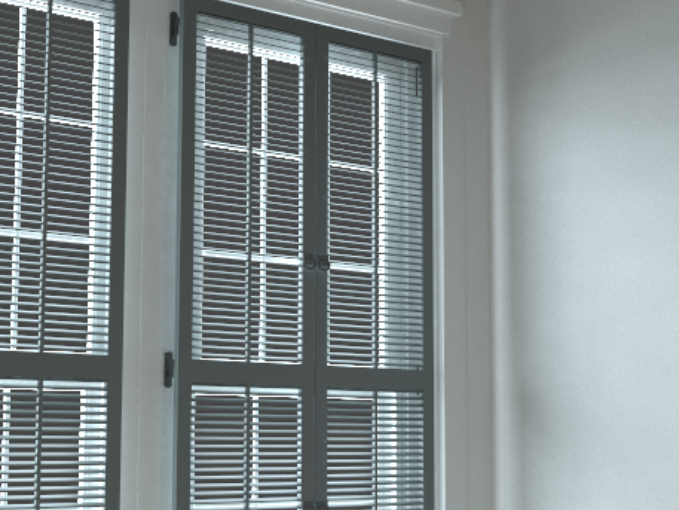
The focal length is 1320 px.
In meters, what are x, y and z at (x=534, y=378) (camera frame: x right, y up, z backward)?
(0.57, -0.36, -3.86)

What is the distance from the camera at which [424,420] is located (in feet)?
12.5

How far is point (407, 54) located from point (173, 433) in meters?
1.35

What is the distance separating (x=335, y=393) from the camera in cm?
375

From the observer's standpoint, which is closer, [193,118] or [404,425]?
[193,118]

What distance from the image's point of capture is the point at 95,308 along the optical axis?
322 cm

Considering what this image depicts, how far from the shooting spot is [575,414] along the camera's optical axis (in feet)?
12.2

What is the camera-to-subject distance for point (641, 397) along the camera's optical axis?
3537 millimetres

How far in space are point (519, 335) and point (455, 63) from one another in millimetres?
859

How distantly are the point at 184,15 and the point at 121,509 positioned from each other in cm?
128

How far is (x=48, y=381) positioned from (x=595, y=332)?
4.94 ft

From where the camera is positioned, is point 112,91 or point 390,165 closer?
point 112,91

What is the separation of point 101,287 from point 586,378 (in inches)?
54.1

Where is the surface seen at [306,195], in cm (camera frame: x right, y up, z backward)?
(-9, 16, -364)

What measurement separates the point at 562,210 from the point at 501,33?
0.63 m

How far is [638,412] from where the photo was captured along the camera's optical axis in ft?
11.6

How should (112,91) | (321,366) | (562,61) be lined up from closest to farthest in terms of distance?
1. (112,91)
2. (321,366)
3. (562,61)

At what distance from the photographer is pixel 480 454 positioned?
13.0 feet

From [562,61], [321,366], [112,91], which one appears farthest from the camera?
[562,61]

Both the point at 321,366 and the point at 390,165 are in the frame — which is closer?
the point at 321,366

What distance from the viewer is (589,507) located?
365cm

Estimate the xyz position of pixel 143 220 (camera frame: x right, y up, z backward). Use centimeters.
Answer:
(-50, 9, -338)

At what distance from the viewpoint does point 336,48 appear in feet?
12.7
